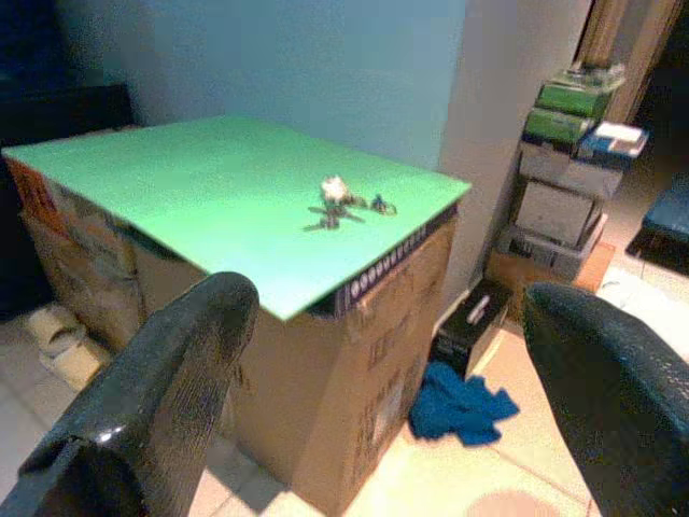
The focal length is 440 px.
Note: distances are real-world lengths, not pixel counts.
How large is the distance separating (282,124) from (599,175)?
772mm

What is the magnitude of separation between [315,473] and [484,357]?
1.886 ft

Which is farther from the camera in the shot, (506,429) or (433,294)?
(506,429)

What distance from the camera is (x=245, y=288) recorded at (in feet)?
0.322

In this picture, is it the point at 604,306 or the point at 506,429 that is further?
the point at 506,429

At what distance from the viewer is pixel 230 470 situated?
85.5 cm

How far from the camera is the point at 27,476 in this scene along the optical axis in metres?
0.055

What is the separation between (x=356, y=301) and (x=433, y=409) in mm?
547

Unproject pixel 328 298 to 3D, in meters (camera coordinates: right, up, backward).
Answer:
(-0.021, -0.044, -0.460)

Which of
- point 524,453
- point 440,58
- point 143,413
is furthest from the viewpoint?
point 524,453

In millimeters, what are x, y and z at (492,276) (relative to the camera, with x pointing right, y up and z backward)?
(405, -55, -1254)

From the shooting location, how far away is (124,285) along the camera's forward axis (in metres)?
0.853

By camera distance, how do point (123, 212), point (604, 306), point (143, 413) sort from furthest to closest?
point (123, 212), point (604, 306), point (143, 413)

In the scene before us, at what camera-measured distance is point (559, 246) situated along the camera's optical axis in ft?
3.759

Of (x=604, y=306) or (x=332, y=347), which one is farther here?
(x=332, y=347)

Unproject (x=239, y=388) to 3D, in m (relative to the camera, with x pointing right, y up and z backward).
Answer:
(-0.193, -0.230, -0.772)

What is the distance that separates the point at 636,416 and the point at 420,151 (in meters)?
0.707

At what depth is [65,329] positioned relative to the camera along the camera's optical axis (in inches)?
40.91

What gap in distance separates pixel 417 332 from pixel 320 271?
0.340 meters

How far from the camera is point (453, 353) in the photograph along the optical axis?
1.048 m

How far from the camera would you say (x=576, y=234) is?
1.140 m

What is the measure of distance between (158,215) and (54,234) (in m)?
0.603

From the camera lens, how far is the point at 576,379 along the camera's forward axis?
82 millimetres
